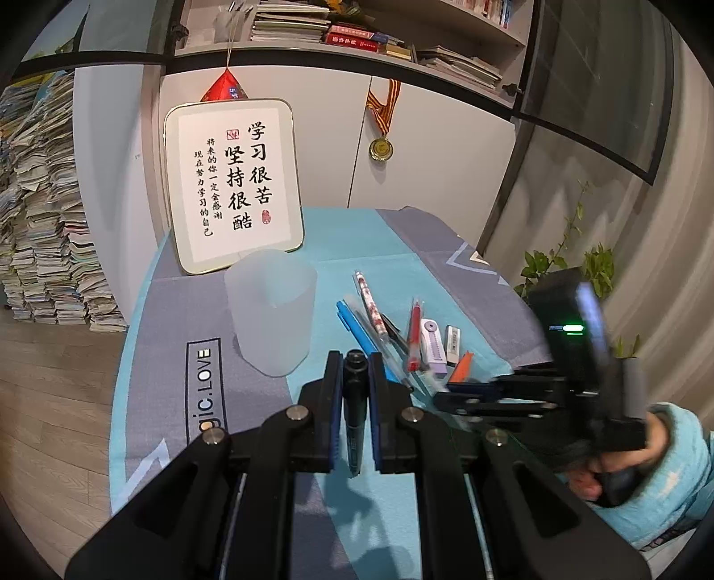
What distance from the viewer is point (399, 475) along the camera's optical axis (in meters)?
0.186

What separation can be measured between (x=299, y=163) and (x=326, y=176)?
0.272ft

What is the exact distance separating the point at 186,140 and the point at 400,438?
0.393 metres

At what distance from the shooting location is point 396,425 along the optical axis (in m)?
0.077

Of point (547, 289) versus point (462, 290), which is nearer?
point (547, 289)

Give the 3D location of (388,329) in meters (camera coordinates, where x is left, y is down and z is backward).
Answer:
(-0.035, 0.044, -0.313)

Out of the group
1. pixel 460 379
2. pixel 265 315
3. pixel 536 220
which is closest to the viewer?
pixel 265 315

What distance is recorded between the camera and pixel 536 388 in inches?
6.68

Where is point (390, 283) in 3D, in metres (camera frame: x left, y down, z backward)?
(-0.045, -0.012, -0.389)

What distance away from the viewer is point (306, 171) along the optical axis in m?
0.649

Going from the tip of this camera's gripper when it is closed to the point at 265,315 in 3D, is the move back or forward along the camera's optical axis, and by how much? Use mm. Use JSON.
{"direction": "forward", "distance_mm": 59}

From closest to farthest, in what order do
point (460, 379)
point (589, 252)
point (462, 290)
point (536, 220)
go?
point (460, 379) → point (462, 290) → point (589, 252) → point (536, 220)

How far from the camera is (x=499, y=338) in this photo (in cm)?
33.7

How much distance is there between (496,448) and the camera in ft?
0.196

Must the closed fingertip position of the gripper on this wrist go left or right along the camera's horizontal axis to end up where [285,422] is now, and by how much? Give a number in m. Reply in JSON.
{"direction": "left", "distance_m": 0.022}

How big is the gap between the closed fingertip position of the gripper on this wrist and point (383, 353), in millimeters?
162

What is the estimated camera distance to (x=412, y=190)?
30.21 inches

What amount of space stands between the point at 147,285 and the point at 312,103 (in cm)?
53.0

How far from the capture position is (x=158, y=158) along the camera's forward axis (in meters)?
0.485

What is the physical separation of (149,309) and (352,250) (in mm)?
314

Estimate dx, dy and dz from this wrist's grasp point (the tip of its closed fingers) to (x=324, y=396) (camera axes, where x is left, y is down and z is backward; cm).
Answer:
(1.1, 0.1, 4.3)

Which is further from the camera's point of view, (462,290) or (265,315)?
(462,290)

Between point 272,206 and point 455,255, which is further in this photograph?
point 455,255

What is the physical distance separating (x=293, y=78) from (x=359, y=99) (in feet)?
0.561

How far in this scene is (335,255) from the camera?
416 millimetres

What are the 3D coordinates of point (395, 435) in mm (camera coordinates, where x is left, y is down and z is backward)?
(-11, 43, -73)

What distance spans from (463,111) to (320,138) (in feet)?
1.392
